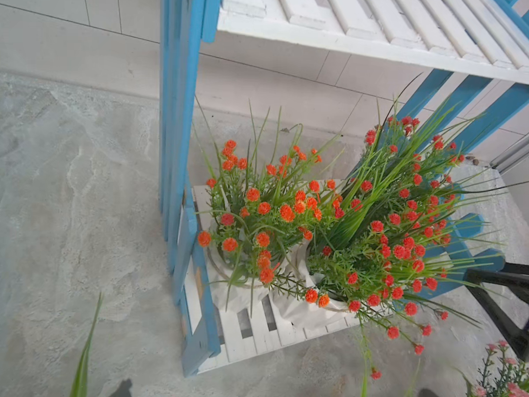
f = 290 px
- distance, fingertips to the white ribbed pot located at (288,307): 22 centimetres
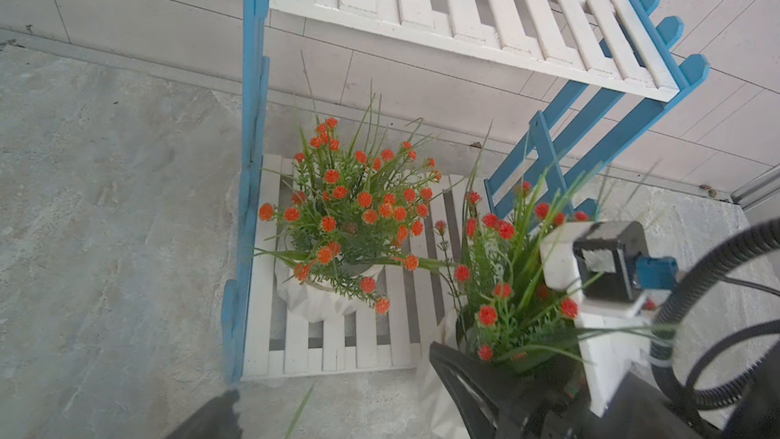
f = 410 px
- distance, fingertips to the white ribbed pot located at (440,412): 32 centimetres
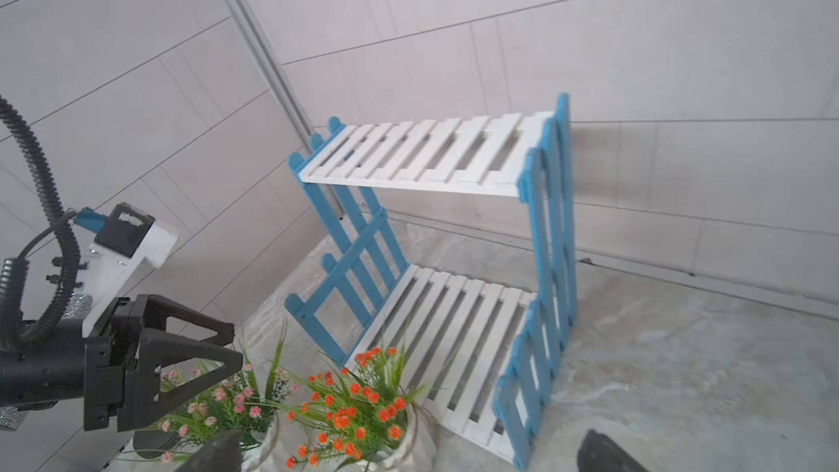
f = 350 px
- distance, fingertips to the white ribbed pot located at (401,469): 33 centimetres
